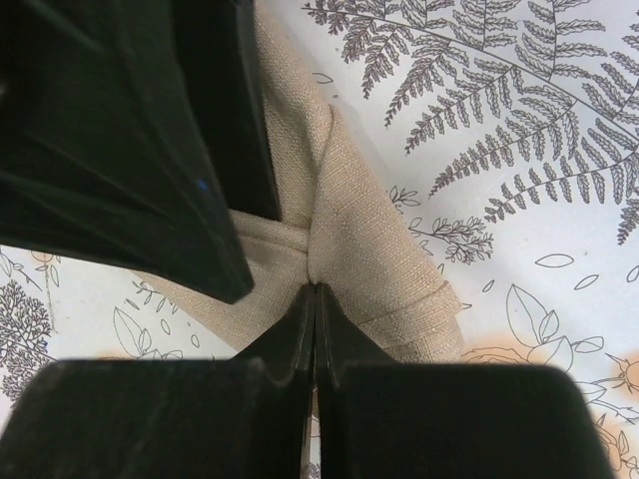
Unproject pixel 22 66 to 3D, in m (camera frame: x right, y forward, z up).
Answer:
(-0.057, 0.074, 0.034)

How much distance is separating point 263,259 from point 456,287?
0.07 m

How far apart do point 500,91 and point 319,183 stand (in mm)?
71

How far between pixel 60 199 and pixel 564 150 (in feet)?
0.51

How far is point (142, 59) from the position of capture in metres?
0.06

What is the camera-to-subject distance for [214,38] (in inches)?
3.80

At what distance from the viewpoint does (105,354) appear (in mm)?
188

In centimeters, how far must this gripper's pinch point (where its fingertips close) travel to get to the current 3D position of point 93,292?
11.1

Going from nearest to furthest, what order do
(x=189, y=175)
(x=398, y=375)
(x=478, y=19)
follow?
1. (x=398, y=375)
2. (x=189, y=175)
3. (x=478, y=19)

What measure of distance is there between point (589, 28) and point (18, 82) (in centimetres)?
16.1

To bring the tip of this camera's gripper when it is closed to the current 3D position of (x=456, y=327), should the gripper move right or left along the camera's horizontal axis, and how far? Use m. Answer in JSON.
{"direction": "right", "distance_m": 0.049}

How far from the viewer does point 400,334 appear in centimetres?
13.3

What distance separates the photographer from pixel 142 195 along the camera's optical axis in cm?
9.6

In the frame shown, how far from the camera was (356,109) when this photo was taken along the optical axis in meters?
0.15

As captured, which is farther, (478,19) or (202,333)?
(202,333)

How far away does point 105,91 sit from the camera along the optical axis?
0.07 metres

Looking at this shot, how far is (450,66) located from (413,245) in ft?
0.21

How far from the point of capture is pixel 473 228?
145mm

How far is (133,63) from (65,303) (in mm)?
166

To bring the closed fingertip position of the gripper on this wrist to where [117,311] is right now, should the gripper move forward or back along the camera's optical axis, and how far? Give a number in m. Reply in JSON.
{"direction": "forward", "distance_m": 0.033}

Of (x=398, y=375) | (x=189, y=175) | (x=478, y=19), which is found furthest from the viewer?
(x=478, y=19)

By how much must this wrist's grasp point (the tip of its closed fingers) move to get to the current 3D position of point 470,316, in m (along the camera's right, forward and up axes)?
(0.060, 0.001, -0.009)

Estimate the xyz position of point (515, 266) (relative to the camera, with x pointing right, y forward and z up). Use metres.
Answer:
(0.072, 0.144, -0.009)

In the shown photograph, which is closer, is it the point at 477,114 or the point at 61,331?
the point at 477,114

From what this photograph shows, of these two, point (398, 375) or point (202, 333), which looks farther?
point (202, 333)

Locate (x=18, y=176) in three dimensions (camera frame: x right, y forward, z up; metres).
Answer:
(-0.070, 0.090, 0.016)

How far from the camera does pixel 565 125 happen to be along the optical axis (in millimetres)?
133
